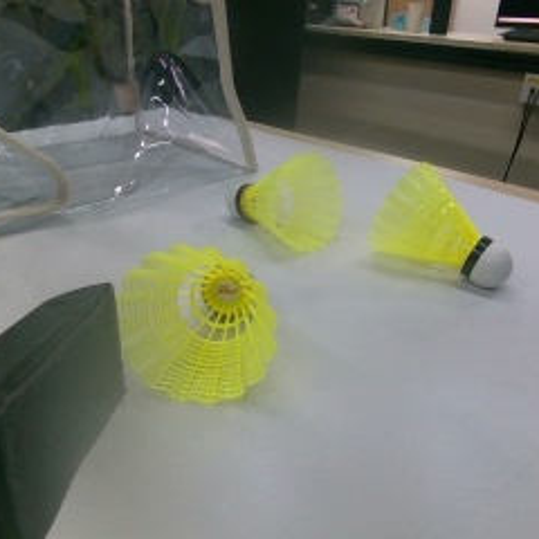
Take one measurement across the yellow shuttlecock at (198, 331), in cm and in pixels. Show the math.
Actual size ≈ 6.2 cm
Edges: (191, 249), (205, 403)
Size in pixels = √((205 − 191)² + (403 − 249)²) = 155 px
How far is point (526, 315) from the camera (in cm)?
26.4
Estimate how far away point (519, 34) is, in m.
1.532
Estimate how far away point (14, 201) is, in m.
0.364
